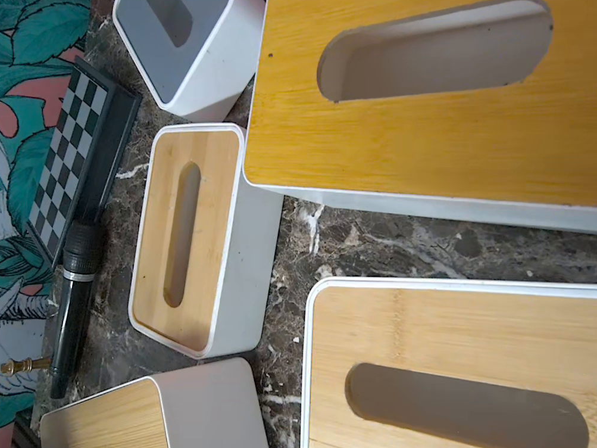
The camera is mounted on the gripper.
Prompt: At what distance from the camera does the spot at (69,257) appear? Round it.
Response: Approx. 50 centimetres

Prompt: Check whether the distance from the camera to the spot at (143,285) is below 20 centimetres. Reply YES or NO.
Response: NO

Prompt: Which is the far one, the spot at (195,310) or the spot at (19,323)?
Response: The spot at (19,323)

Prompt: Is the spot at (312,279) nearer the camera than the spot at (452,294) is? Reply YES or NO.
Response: NO

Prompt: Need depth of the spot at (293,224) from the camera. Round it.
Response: Approx. 35 centimetres

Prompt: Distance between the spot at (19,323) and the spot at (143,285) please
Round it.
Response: Approx. 41 centimetres

